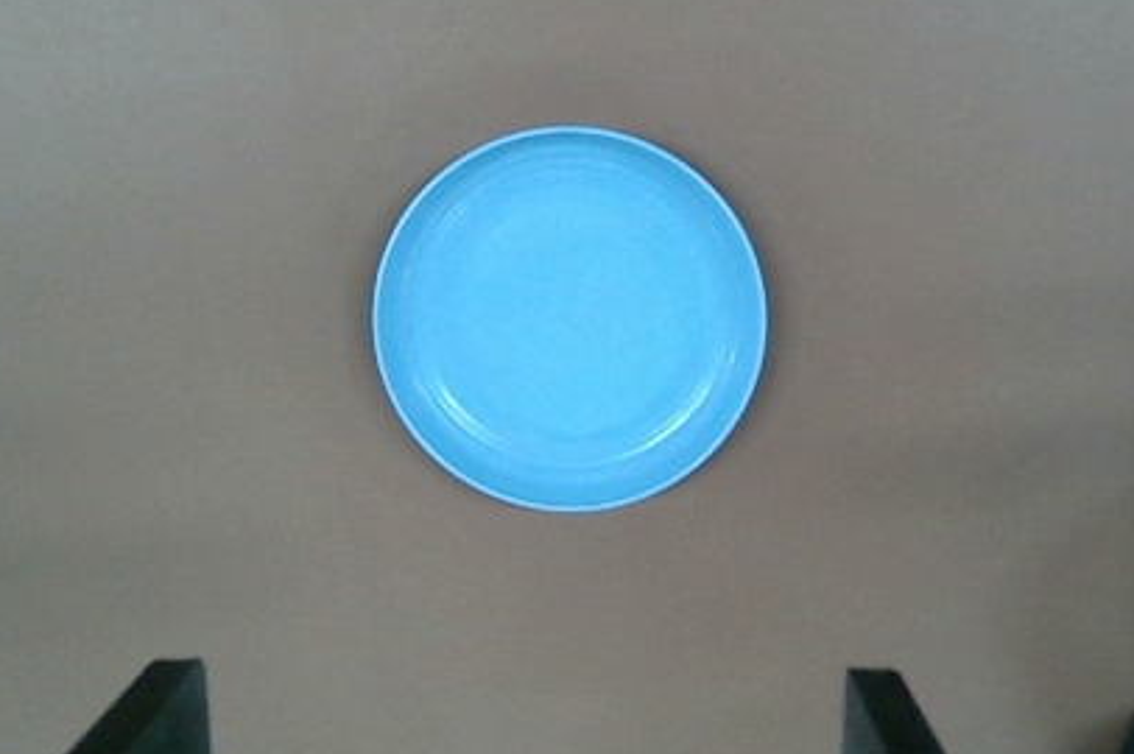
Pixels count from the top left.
I need the width of the blue plate. Use millimetres. -> 198 mm
